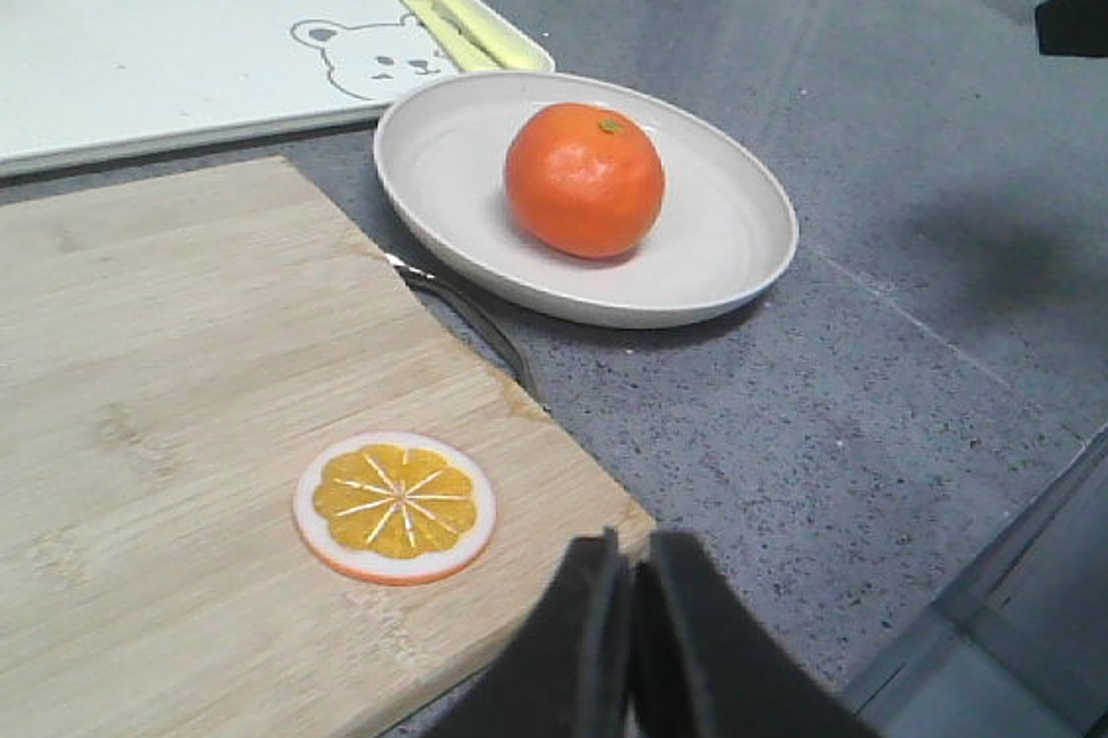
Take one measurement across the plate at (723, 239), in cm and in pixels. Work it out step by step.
Physical span ≈ 19.3 cm
Edge pixels: (376, 130), (785, 267)
Span in the image = sqrt((785 - 376)^2 + (267 - 130)^2) = 431 px
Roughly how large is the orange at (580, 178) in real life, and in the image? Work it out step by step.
Physical span ≈ 6.9 cm
Edge pixels: (509, 155), (660, 205)
Span in the image = sqrt((660 - 509)^2 + (205 - 155)^2) = 159 px
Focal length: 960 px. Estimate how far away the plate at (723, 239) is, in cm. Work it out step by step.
Depth = focal length * physical span / span in the image = 960 * 19.3 / 431 = 43.0 cm
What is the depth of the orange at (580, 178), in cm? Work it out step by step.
Depth = focal length * physical span / span in the image = 960 * 6.9 / 159 = 41.7 cm
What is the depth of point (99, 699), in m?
0.23
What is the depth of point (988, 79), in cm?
75.9
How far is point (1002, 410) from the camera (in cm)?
43.0
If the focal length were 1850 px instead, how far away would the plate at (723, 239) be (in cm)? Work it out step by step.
Depth = focal length * physical span / span in the image = 1850 * 19.3 / 431 = 82.8 cm
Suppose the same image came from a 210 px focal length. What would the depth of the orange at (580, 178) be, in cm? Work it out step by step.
Depth = focal length * physical span / span in the image = 210 * 6.9 / 159 = 9.1 cm
